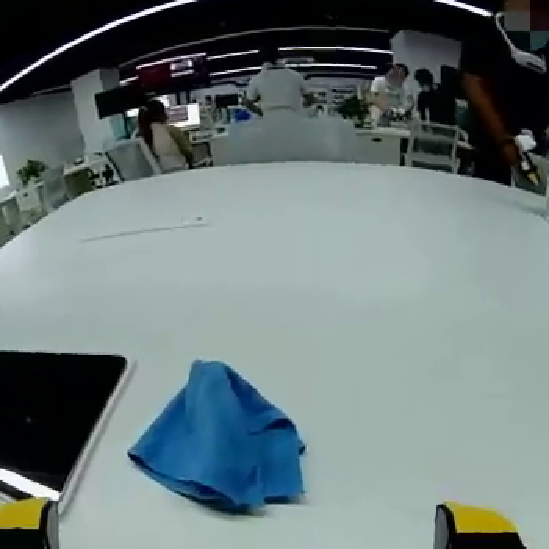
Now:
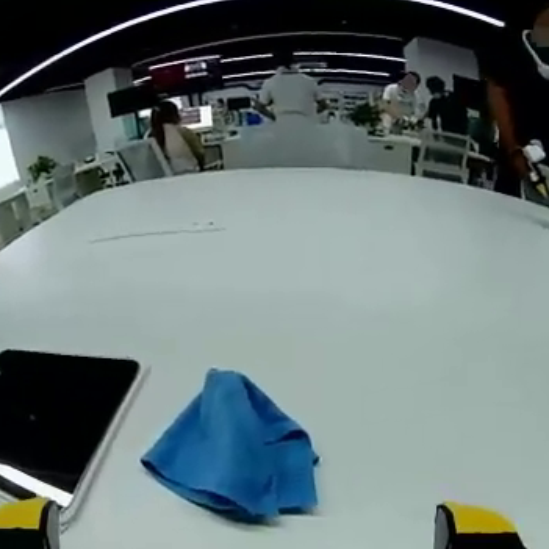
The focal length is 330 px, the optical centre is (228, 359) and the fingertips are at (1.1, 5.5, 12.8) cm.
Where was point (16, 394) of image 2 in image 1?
[8, 396]
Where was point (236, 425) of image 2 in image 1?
[219, 416]
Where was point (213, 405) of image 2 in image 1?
[198, 398]
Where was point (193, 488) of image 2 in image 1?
[179, 479]
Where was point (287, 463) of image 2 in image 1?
[272, 453]
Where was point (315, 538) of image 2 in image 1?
[302, 528]
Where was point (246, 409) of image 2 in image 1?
[229, 399]
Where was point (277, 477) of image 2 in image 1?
[261, 468]
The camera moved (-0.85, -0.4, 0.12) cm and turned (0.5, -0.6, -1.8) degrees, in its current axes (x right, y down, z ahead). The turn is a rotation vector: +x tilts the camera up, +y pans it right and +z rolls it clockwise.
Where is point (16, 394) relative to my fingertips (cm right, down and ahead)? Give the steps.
In image 1: (8, 396)
Lens distortion: too large to triangulate
Depth by eye ≈ 27.3 cm
Right of the camera ≈ -20.7 cm
Down from the camera ≈ 3.4 cm
From the fingertips = (right, down, depth) - fingertips = (-20.7, 3.4, 27.3) - (1.1, 5.5, 12.8) = (-21.8, -2.1, 14.5) cm
Between the fingers? no
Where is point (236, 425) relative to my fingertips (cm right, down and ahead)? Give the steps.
In image 1: (219, 416)
Lens distortion: small
With the camera's turn undone = (219, 416) rotated by (-0.5, 0.6, 1.8) degrees = (221, 419)
Disparity in x = 221 - 236 = -15 px
Pixels from centre = 221 - 228 = -7 px
Depth = (focal length · move right - pixels from centre · move ahead) / disparity = (330 · (-0.85) - (-7) · 0.12) / (-15) = (-280.5 - (-0.84)) / (-15) = -279.66 / (-15) = 18.6 cm
Right of the camera = (x - centre x) · depth / focal length = (236 - 228) · 18.6 / 330 = 0.5 cm
Down from the camera = (y - centre y) · depth / focal length = (425 - 359) · 18.6 / 330 = 3.7 cm
From the fingertips = (right, down, depth) - fingertips = (0.5, 3.7, 18.6) - (1.1, 5.5, 12.8) = (-0.6, -1.8, 5.8) cm
Between the fingers? no
